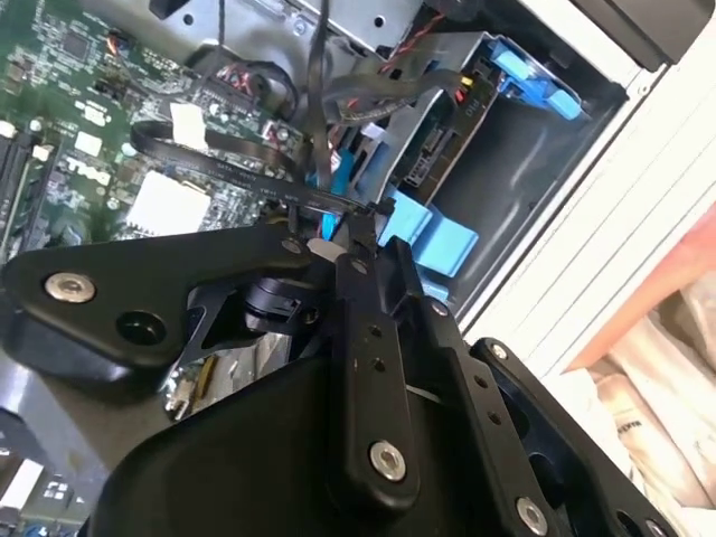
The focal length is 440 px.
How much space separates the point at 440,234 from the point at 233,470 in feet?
0.551

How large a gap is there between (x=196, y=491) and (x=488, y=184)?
0.234 m

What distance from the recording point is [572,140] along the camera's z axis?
0.209 m

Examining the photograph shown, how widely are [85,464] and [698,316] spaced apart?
923mm

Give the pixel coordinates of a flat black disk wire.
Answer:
[224,165]

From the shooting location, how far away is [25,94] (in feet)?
0.872

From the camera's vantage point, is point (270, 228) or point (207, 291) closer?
point (207, 291)

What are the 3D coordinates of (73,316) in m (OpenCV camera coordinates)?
(-0.041, 0.007, 0.064)

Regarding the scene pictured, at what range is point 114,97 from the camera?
275 millimetres

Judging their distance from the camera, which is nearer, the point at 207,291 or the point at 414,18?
the point at 207,291

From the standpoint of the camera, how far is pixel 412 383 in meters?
0.104

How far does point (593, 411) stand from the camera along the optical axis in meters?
0.556

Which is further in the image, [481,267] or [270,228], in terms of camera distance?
[481,267]

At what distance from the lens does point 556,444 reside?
0.092 meters

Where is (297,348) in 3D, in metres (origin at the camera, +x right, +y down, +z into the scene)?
(-0.015, 0.020, 0.111)

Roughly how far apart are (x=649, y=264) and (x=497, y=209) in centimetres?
31.8

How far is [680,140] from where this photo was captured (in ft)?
1.287

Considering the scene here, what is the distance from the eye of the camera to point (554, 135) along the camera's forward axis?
0.223 metres
